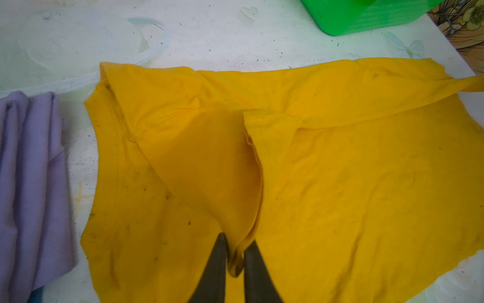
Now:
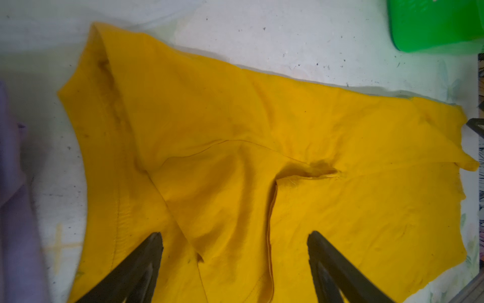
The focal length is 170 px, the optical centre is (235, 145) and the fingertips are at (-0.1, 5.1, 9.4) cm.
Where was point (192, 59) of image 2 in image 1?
[157, 70]
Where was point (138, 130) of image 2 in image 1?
[126, 112]
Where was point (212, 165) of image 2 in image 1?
[179, 127]
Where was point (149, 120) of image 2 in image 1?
[133, 106]
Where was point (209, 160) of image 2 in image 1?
[177, 125]
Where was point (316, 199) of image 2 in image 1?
[284, 153]
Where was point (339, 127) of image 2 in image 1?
[293, 90]
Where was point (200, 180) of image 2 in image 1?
[172, 140]
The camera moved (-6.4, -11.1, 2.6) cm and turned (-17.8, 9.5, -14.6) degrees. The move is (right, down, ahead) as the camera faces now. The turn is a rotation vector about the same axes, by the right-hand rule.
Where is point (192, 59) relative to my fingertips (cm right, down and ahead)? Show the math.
Same point in image 1: (157, 70)
Lens distortion: small
Corrected for the turn = (157, 70) rotated by (17.8, -9.5, 14.6) degrees = (132, -50)
Shift in y = -50 − 59 = -109 px
Pixels from centre = -50 − 145 = -195 px
Depth = (focal length × move down − pixels from centre × move ahead) ÷ shift = (170 × (-11.1) − (-195) × 2.6) ÷ (-109) = (-1887 − (-507)) ÷ (-109) = -1380 ÷ (-109) = 12.7 cm
Right of the camera ≈ -3.3 cm
Down from the camera ≈ -6.0 cm
From the fingertips = (right, down, depth) − fingertips = (-3.3, -6.0, 12.7) − (-0.1, 5.1, 9.4) = (-3.2, -11.1, 3.3) cm
Between the fingers? no
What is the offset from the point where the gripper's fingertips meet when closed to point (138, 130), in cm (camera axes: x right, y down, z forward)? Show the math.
Same point in image 1: (126, 112)
Lens distortion: small
Corrected for the turn = (126, 112) rotated by (17.8, -9.5, 14.6) degrees = (82, 1)
Shift in y = 1 − 130 = -129 px
Pixels from centre = 1 − 145 = -144 px
Depth = (focal length × move down − pixels from centre × move ahead) ÷ shift = (170 × (-11.1) − (-144) × 2.6) ÷ (-129) = (-1887 − (-374.4)) ÷ (-129) = -1512.6 ÷ (-129) = 11.7 cm
Right of the camera = (x − centre x) × depth ÷ focal length = (138 − 235) × 11.7 ÷ 170 = -6.7 cm
Down from the camera = (y − centre y) × depth ÷ focal length = (130 − 145) × 11.7 ÷ 170 = -1.0 cm
From the fingertips = (right, down, depth) − fingertips = (-6.7, -1.0, 11.7) − (-0.1, 5.1, 9.4) = (-6.6, -6.1, 2.3) cm
Between the fingers? no
